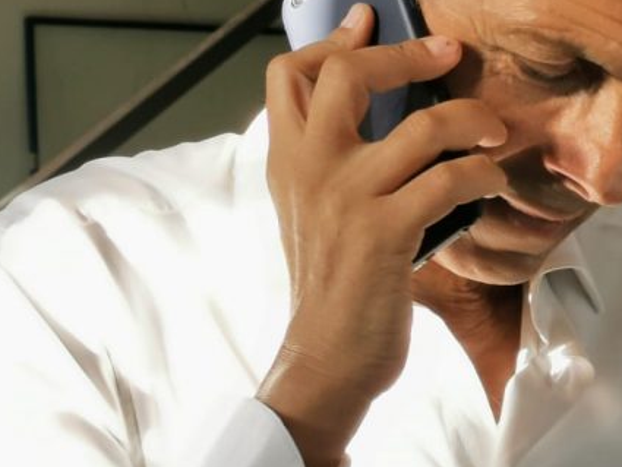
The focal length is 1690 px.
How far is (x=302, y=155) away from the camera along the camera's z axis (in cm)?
99

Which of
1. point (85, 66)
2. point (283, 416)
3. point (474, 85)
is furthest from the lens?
point (85, 66)

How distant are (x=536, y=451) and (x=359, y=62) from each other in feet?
1.25

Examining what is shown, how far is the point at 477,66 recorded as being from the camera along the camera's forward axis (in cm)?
115

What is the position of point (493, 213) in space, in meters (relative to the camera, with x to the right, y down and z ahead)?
(0.13, -0.01, 1.22)

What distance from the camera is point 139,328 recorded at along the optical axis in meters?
1.16

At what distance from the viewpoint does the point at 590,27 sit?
1.12 meters

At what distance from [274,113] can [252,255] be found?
22cm

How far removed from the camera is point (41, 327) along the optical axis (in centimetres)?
112

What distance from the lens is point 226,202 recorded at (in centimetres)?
128

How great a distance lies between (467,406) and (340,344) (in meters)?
0.33

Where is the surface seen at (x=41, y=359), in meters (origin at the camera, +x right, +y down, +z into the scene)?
(-0.17, 0.08, 1.10)

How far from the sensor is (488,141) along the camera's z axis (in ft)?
3.35

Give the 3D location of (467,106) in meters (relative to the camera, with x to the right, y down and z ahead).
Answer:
(0.09, -0.08, 1.01)

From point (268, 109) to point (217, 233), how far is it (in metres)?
0.22

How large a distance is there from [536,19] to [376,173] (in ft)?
0.71

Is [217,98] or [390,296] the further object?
[217,98]

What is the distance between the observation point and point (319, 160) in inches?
38.9

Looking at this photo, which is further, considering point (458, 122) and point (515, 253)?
point (515, 253)

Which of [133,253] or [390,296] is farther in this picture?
[133,253]

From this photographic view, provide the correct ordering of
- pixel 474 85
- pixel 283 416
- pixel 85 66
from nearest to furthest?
1. pixel 283 416
2. pixel 474 85
3. pixel 85 66

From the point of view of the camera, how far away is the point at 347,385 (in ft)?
3.19

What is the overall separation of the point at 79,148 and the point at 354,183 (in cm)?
238
